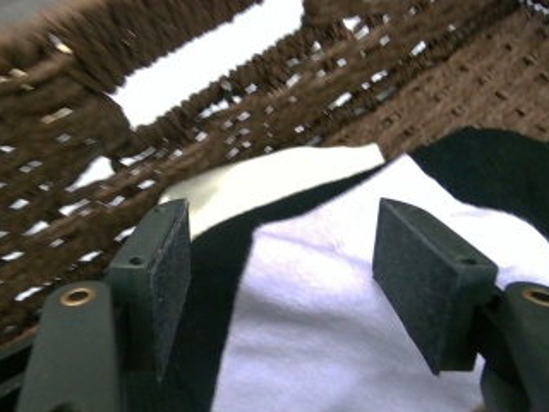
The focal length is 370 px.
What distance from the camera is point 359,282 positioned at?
0.105 meters

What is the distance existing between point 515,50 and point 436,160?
0.109m

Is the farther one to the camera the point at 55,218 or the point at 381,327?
the point at 55,218

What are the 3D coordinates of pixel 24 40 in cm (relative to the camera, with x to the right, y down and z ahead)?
(-6.3, -4.2, 8.9)

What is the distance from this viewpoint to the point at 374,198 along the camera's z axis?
13.6 centimetres

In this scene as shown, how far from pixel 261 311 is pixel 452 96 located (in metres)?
0.152

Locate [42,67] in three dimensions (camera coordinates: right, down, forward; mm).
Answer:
(-63, -37, 95)

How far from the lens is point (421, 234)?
0.085m

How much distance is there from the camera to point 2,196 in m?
0.115

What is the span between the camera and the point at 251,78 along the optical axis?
0.144m

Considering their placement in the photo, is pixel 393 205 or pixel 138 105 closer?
pixel 393 205

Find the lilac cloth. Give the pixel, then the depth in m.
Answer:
[359,342], 0.115 m

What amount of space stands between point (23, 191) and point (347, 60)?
137mm

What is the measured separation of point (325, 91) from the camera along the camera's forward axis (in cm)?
17.0

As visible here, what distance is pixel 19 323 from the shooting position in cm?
16.3

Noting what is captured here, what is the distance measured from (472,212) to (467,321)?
0.220 feet

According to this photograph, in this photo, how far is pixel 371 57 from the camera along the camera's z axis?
173mm
